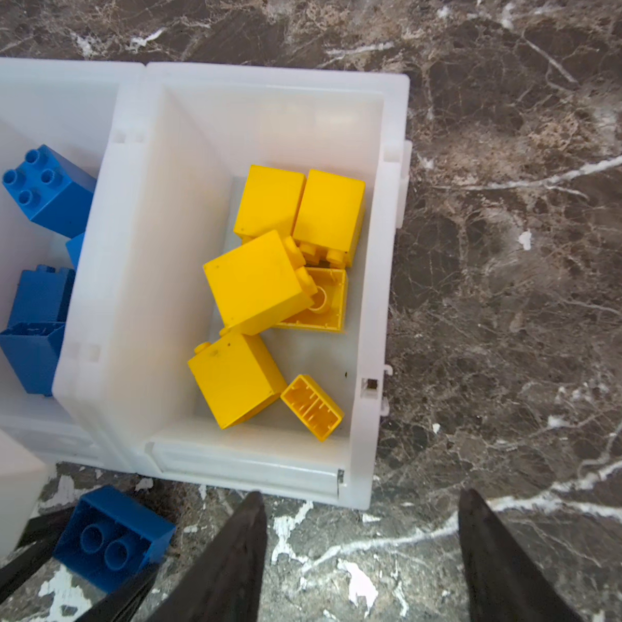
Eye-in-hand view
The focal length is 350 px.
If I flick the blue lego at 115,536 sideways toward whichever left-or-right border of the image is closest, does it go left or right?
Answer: Left.
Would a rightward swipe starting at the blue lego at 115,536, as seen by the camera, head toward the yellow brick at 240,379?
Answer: Yes.
